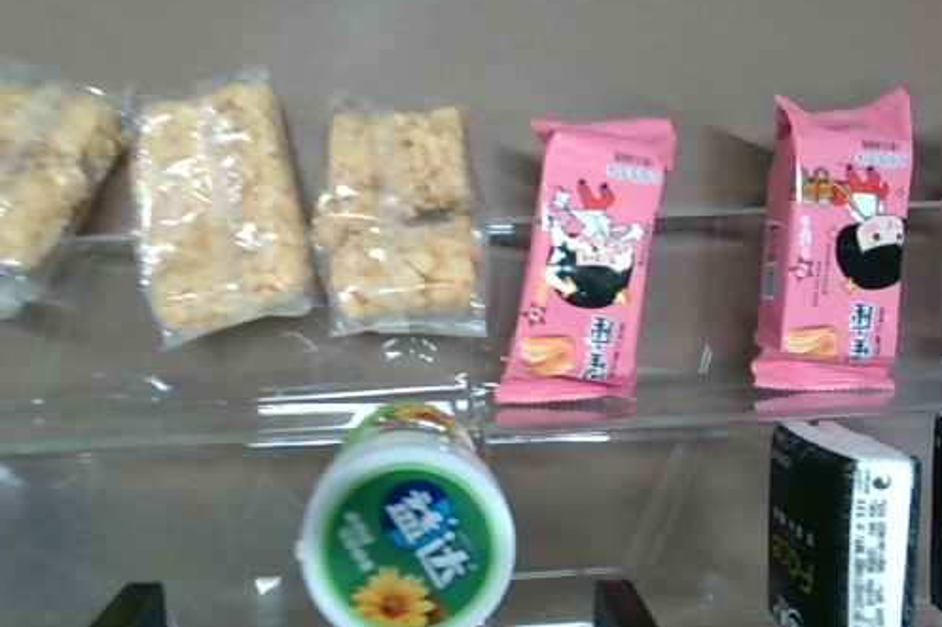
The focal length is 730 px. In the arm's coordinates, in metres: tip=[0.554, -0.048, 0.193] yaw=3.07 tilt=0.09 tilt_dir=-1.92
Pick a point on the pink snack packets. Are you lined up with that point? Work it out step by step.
Pink snack packets: at (592, 258)
Where the gripper would land: (392, 543)
Offset right in the image ≈ 0.076 m
Offset up in the image ≈ 0.078 m
Image right, in the arm's axes = (cos(yaw), sin(yaw)) = (cos(3.07), sin(3.07)) = (-0.997, 0.072)
Image up, in the arm's axes = (-sin(yaw), cos(yaw)) = (-0.072, -0.997)
Move = offset right · image right + offset up · image up = 0.076 · (-0.997, 0.072) + 0.078 · (-0.072, -0.997) = (-0.081, -0.072) m
Goal = tip + move = (0.554, -0.048) + (-0.081, -0.072) = (0.473, -0.120) m
Length of the move = √((-0.081)² + (-0.072)²) = 0.108 m
Lined up (within 0.02 m)? 0.108 ≥ 0.02, so no
